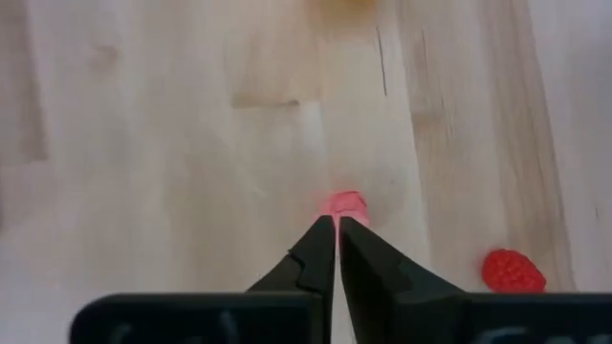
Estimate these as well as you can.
The range from the camera to the red raspberry @ (513, 272) is 16 centimetres.
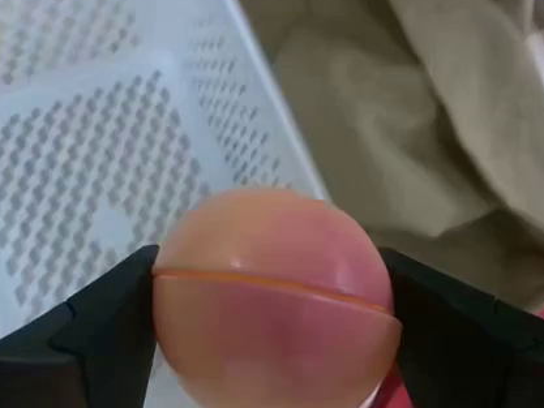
The range from the camera to the crumpled brown paper bag @ (411, 103) is 20 centimetres.
